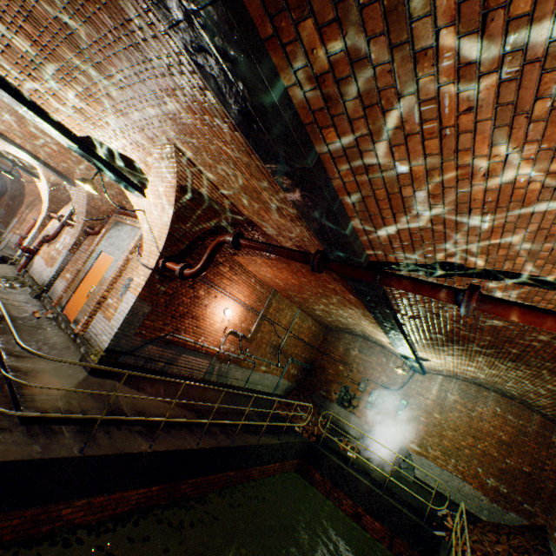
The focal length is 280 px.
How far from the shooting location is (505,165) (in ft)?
6.74

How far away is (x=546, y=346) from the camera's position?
4.68m

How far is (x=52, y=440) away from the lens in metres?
4.18

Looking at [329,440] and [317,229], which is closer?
[317,229]

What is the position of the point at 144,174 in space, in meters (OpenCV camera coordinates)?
(-2.70, -2.10, 5.62)

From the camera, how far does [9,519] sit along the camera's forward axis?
3.73 meters

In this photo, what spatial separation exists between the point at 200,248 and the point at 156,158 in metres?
2.30

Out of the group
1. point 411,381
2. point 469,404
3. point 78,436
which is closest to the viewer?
point 78,436

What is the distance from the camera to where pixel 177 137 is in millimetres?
4082

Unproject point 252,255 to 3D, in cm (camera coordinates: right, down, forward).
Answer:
(-67, -58, 729)

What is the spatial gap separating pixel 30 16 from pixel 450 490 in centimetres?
1534

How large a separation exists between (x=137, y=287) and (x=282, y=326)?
641 cm

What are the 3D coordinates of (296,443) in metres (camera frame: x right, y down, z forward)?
(0.67, 5.94, 9.98)

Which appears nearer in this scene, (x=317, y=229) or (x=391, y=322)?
(x=317, y=229)

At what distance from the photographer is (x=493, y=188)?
7.45 ft

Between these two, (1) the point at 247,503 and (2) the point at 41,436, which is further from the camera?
(1) the point at 247,503

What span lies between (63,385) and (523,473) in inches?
536

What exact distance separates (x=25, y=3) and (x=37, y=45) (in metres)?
0.62

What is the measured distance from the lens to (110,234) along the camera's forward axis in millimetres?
8797

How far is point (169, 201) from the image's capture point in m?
5.65

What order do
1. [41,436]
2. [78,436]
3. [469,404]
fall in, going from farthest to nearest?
[469,404], [78,436], [41,436]

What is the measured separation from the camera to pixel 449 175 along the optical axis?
229 centimetres

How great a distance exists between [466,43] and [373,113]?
60 centimetres
